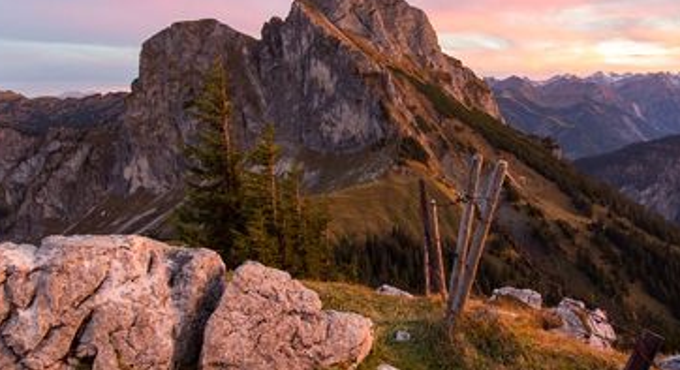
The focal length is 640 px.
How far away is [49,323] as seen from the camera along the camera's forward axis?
13599 mm

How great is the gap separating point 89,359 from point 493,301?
64.5 ft

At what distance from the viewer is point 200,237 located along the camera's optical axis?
40479 millimetres

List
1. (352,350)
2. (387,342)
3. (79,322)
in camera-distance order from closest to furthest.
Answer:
(79,322)
(352,350)
(387,342)

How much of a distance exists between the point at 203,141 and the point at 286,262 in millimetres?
9786

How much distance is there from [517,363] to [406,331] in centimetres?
445

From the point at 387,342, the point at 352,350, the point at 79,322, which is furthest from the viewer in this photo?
the point at 387,342

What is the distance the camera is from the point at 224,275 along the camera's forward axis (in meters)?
16.9

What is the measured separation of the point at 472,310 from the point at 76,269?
41.4 ft

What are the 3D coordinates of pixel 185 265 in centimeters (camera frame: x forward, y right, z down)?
(1619, -387, 206)

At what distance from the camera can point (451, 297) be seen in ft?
66.4

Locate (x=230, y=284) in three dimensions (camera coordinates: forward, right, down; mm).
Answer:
(15871, -2693, 2491)

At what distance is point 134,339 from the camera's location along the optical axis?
14.1m

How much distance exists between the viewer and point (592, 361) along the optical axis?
1728 centimetres

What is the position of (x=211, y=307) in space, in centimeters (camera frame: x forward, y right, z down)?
(1592, -317, 306)

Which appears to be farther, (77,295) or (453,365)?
(453,365)

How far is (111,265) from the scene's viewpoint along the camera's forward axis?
1467cm

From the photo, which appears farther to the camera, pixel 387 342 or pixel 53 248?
pixel 387 342

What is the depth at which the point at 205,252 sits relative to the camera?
16.8 m

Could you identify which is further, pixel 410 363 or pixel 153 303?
pixel 410 363

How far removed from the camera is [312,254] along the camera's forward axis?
1861 inches

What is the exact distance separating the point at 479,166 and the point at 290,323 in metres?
8.71

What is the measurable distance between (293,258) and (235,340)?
2940cm
